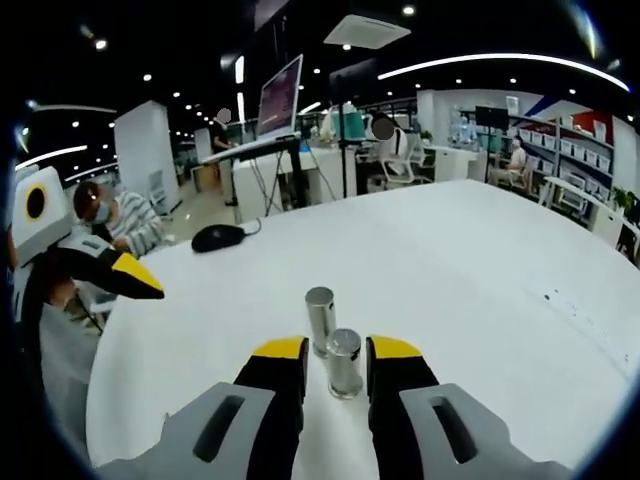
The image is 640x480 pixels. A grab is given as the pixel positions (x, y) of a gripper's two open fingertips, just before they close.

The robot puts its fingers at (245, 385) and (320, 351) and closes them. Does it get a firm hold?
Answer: No

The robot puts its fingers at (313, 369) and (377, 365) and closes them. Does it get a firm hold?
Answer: Yes

